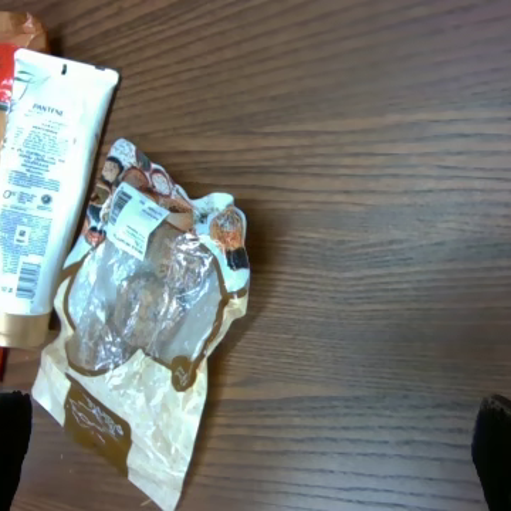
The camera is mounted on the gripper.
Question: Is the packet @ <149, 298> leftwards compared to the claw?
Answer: Yes.

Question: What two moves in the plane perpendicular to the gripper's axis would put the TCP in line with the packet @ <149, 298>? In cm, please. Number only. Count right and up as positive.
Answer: [-6.5, -7.9]

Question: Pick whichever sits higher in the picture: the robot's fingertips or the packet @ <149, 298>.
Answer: The packet @ <149, 298>.

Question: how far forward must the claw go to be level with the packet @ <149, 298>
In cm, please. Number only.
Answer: 18.6

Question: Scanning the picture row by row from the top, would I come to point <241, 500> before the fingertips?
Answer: No.

